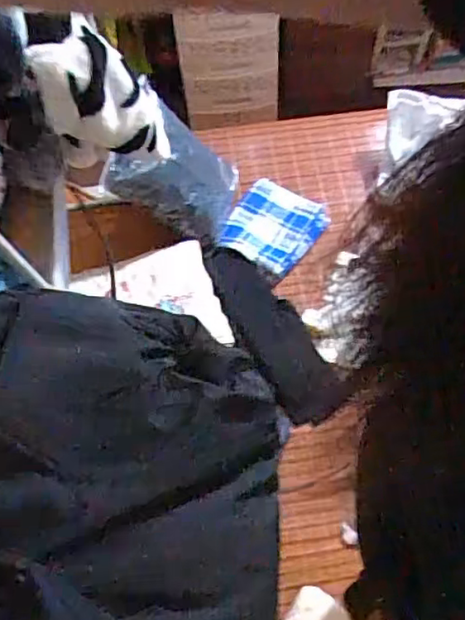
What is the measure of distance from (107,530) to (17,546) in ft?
0.167

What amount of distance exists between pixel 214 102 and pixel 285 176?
0.480 metres

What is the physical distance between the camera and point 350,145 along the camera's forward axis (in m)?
1.708

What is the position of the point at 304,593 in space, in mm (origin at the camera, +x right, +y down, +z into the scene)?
(148, 581, 1281)

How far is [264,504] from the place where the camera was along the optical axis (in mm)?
450

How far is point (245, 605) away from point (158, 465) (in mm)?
107

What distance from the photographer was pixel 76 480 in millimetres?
387

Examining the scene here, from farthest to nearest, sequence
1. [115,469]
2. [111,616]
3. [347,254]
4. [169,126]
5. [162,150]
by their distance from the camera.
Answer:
[347,254] → [169,126] → [162,150] → [115,469] → [111,616]

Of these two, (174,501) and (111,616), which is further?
(174,501)

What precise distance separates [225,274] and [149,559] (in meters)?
1.179

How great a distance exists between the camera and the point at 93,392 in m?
0.417

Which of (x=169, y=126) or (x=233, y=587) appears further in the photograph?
(x=169, y=126)

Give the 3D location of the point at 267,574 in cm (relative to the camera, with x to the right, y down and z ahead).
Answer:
(2.4, 18.1, 42.8)

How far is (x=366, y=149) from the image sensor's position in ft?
5.585

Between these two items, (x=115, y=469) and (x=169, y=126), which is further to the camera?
(x=169, y=126)

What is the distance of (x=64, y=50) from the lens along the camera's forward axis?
1.710ft

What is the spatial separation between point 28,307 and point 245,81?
1.671 m

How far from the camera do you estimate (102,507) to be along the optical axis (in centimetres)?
38.4

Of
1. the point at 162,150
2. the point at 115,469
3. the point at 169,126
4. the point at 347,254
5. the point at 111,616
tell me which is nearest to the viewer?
the point at 111,616

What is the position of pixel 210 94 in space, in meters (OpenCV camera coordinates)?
(-0.069, -0.684, 1.942)

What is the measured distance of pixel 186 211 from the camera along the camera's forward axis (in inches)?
58.96

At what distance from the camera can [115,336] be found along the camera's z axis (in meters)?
0.456
